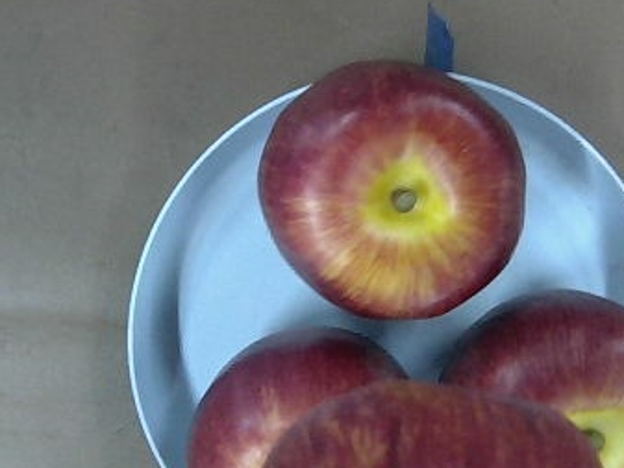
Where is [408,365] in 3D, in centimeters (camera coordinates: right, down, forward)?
(3.3, 4.5, 29.4)

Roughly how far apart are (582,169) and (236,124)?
116 mm

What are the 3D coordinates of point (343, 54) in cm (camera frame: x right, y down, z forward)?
(1.1, -6.2, 29.8)

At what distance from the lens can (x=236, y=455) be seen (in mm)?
247

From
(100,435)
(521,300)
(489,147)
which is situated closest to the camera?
(489,147)

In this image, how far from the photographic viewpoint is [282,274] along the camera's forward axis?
0.993 feet

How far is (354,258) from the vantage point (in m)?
0.233

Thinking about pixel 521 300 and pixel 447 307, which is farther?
pixel 521 300

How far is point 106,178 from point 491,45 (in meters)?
0.142

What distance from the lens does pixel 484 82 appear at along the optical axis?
271 mm

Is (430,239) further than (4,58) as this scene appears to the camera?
No

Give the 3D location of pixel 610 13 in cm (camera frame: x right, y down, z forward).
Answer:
(10.2, -7.6, 29.3)

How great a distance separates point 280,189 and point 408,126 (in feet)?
0.129

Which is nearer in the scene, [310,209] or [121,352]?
[310,209]

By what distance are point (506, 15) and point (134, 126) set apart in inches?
5.30

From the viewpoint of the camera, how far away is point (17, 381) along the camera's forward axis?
315 millimetres

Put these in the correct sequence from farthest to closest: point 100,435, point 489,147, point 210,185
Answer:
point 100,435, point 210,185, point 489,147

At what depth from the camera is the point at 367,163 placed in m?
0.230

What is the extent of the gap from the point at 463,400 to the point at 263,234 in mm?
175

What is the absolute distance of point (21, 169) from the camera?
1.006 ft

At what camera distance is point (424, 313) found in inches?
9.49

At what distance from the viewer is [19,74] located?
11.93 inches

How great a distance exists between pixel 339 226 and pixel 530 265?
9.7 centimetres
